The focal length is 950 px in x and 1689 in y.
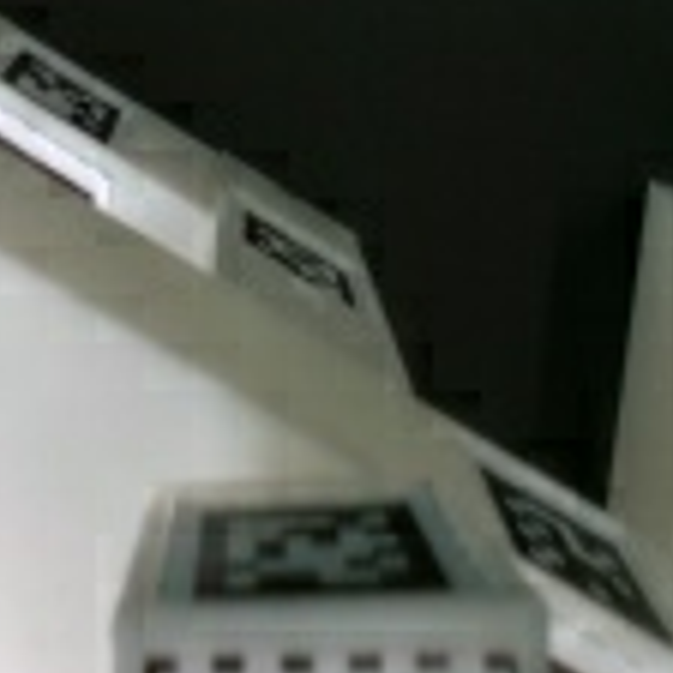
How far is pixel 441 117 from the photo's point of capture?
0.193m

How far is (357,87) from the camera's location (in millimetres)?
190

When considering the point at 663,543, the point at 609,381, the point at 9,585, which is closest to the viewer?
the point at 9,585

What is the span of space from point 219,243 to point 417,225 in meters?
0.066

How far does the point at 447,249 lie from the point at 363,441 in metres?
0.101

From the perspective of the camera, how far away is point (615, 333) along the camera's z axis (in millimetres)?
202

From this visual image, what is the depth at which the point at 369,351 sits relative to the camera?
0.135 meters

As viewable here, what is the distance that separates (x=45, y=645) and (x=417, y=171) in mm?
119

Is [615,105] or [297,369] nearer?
[297,369]

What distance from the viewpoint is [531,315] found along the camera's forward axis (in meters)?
0.199

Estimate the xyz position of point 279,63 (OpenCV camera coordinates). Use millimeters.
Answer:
(-11, -31, 188)

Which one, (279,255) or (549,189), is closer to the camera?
(279,255)

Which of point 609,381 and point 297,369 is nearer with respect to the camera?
point 297,369

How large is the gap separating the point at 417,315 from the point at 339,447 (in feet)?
0.341

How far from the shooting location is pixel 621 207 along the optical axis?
0.199 meters

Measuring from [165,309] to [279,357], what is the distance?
0.54 inches

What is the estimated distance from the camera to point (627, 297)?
0.201 meters

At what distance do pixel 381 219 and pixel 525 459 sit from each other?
0.042 m

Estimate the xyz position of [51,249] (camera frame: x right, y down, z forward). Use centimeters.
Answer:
(-2.8, -0.5, 9.1)

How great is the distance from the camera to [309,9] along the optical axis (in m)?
0.187

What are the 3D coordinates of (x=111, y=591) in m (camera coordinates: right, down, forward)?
(-0.021, 0.014, 0.089)

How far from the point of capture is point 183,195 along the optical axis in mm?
150

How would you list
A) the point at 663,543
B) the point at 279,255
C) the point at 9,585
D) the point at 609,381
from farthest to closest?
the point at 609,381
the point at 663,543
the point at 279,255
the point at 9,585
